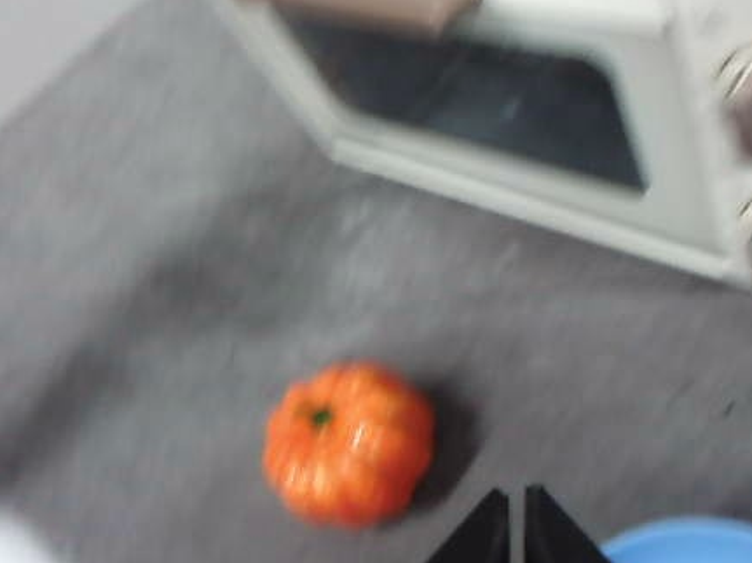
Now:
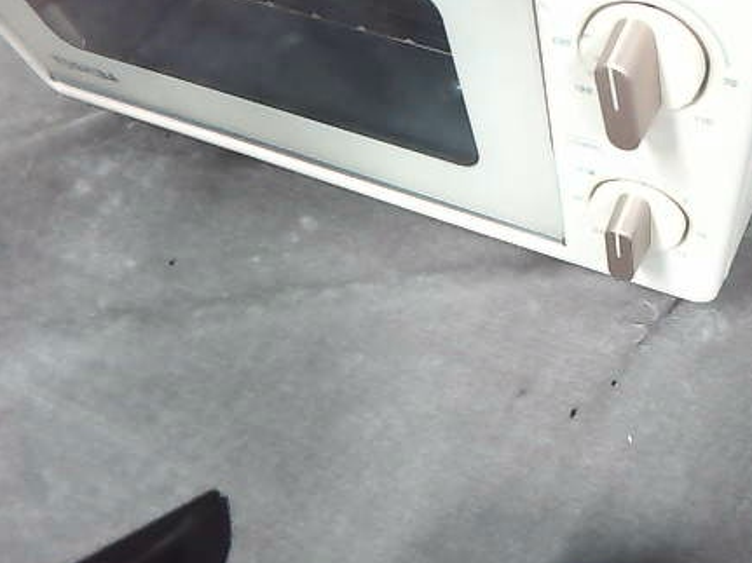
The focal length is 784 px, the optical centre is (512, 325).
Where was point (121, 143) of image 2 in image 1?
[378, 195]
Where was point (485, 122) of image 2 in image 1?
[652, 159]
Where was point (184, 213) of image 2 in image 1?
[420, 242]
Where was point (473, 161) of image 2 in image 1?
[645, 191]
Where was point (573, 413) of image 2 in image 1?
[728, 409]
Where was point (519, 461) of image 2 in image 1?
[675, 447]
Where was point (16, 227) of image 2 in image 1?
[300, 252]
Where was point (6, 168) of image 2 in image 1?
[295, 209]
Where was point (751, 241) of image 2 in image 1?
out of view
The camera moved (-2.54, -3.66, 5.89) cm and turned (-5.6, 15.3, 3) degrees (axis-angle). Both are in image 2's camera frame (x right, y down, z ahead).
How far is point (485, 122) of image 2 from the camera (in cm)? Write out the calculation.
Match in image 1: (652, 159)
Lens distortion: small
Without the rotation = (652, 159) rotated by (5.6, -15.3, -3) degrees = (431, 77)
Disparity in x = 431 - 485 = -54 px
Pixels from centre = 431 - 512 = -81 px
Depth = (focal length * move right - pixels from centre * move ahead) / disparity = (784 * (-2.54) - (-81) * 5.89) / (-54) = (-1991.36 - (-477.09)) / (-54) = -1514.27 / (-54) = 28.0 cm
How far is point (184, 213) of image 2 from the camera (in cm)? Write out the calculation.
Match in image 1: (420, 242)
Lens distortion: small
Without the rotation = (420, 242) rotated by (5.6, -15.3, -3) degrees = (185, 165)
Disparity in y = 165 - 213 = -48 px
Pixels from centre = 165 - 325 = -160 px
Depth = (focal length * move down - pixels from centre * move ahead) / disparity = (784 * (-3.66) - (-160) * 5.89) / (-48) = (-2869.44 - (-942.4)) / (-48) = -1927.04 / (-48) = 40.1 cm
